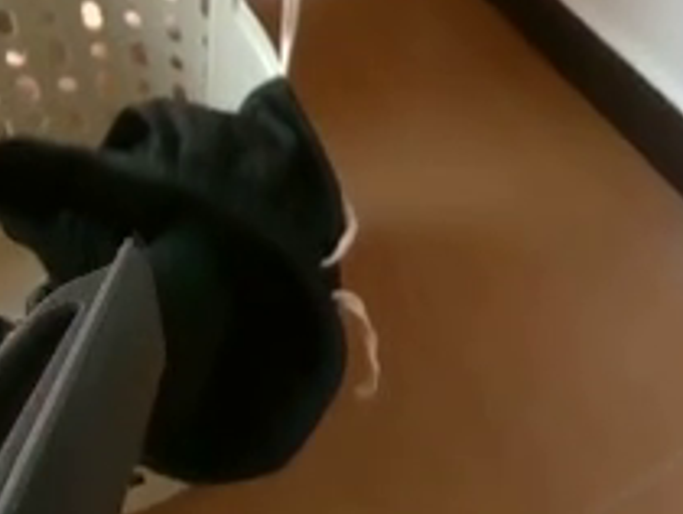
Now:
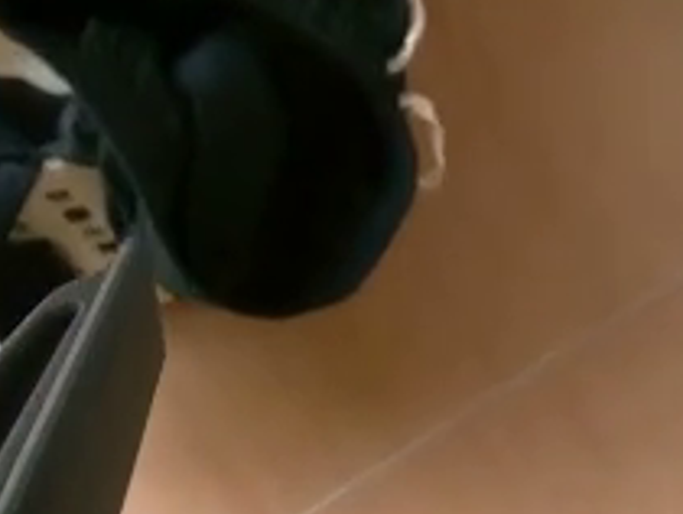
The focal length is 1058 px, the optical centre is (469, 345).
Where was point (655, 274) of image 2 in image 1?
[589, 503]
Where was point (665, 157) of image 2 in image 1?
[596, 397]
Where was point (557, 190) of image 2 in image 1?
[496, 425]
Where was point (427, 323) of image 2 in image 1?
out of view
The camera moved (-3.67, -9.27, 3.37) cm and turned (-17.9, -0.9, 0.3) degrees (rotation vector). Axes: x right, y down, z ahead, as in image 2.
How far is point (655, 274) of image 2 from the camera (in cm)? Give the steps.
In image 1: (589, 503)
Lens distortion: small
Corrected for the turn = (589, 503) rotated by (17.9, 0.9, -0.3) degrees = (606, 169)
Disparity in y = 169 - 274 = -105 px
Pixels from centre = 169 - 345 = -176 px
Depth = (focal length * move down - pixels from centre * move ahead) / disparity = (1058 * (-9.27) - (-176) * 3.37) / (-105) = (-9807.66 - (-593.12)) / (-105) = -9214.54 / (-105) = 87.8 cm
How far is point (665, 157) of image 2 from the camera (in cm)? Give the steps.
In image 1: (596, 397)
Lens distortion: small
Corrected for the turn = (596, 397) rotated by (17.9, 0.9, -0.3) degrees = (617, 59)
Disparity in y = 59 - 157 = -98 px
Pixels from centre = 59 - 345 = -286 px
Depth = (focal length * move down - pixels from centre * move ahead) / disparity = (1058 * (-9.27) - (-286) * 3.37) / (-98) = (-9807.66 - (-963.82)) / (-98) = -8843.84 / (-98) = 90.2 cm
